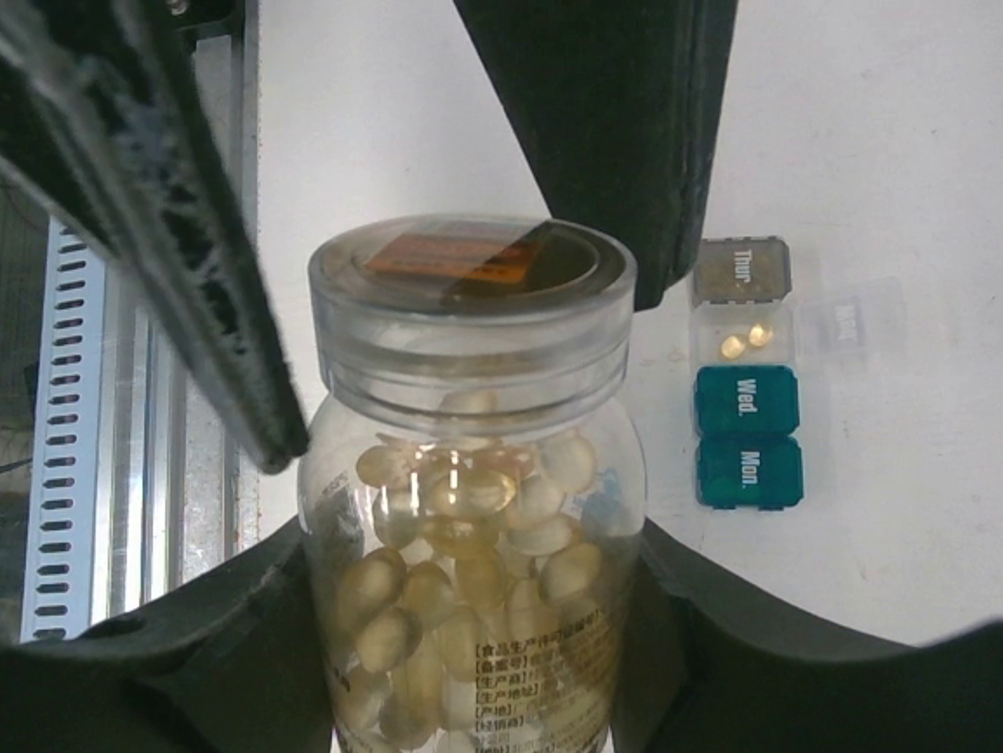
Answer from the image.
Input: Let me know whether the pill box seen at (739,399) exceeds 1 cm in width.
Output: yes
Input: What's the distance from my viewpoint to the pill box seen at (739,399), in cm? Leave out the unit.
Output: 27.4
